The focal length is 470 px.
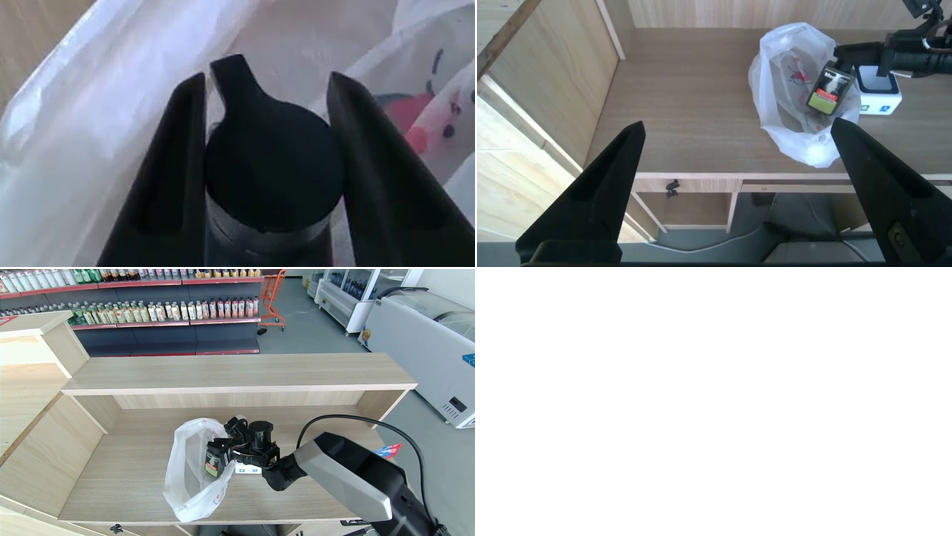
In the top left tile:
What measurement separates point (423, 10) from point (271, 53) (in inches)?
3.37

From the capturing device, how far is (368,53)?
258 mm

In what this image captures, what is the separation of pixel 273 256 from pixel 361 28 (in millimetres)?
194

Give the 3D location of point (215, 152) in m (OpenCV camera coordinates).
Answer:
(-0.005, 0.004, 0.103)

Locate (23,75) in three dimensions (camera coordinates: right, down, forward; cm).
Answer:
(-16.0, -4.4, 34.1)

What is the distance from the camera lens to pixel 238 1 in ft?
0.788

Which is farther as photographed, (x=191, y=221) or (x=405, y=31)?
(x=405, y=31)

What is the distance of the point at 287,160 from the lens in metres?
0.103

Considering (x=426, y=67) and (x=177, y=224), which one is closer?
(x=177, y=224)

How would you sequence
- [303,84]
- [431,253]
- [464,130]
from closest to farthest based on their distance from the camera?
[431,253] → [464,130] → [303,84]

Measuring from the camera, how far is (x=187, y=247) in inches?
3.04

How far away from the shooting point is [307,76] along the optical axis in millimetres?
263

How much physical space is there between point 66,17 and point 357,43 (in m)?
0.229

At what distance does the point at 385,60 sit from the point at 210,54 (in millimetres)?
95

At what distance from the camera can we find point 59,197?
0.244 m

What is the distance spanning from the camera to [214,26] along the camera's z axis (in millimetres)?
242

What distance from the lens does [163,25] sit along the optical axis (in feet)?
0.756

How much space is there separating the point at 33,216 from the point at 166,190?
18.0cm

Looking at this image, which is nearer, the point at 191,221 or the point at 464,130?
the point at 191,221

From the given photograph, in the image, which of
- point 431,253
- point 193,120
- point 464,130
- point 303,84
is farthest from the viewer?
point 303,84

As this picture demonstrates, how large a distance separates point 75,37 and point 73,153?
60 mm

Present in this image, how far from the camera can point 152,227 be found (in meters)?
0.080

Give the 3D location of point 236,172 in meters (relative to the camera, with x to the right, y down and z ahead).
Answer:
(0.000, 0.008, 0.101)
